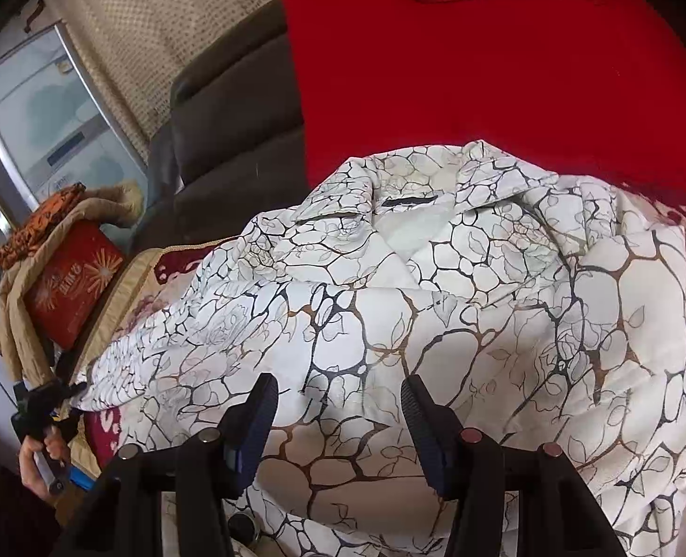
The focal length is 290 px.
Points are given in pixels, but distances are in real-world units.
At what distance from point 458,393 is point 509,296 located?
0.248 feet

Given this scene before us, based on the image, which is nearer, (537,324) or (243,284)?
(537,324)

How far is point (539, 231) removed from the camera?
0.182 metres

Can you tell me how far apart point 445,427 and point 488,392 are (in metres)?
0.072

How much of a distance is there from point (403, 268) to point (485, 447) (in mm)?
161

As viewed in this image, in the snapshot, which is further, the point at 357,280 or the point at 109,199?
the point at 109,199

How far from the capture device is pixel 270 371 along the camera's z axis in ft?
0.557

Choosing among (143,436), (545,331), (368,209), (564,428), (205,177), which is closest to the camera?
(564,428)

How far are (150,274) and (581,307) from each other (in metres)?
0.745

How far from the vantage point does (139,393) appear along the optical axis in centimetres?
25.5

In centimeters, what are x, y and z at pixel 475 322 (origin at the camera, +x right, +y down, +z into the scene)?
(8.5, 2.7, 16.9)

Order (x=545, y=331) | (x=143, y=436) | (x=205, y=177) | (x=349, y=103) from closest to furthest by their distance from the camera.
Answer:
(x=545, y=331) → (x=143, y=436) → (x=349, y=103) → (x=205, y=177)

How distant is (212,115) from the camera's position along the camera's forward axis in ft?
1.775

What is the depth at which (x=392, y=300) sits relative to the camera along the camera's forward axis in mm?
169

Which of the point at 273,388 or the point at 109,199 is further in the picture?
the point at 109,199

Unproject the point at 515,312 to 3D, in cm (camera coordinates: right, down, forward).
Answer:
(10.9, 1.9, 15.8)

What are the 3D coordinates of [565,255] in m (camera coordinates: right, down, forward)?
(0.150, -0.019, 0.152)

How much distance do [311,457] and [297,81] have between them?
0.515 metres

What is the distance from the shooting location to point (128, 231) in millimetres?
681

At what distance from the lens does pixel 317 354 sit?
16.4cm

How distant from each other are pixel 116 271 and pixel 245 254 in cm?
53.3

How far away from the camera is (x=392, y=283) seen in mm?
211

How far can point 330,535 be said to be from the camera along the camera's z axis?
4.08 inches
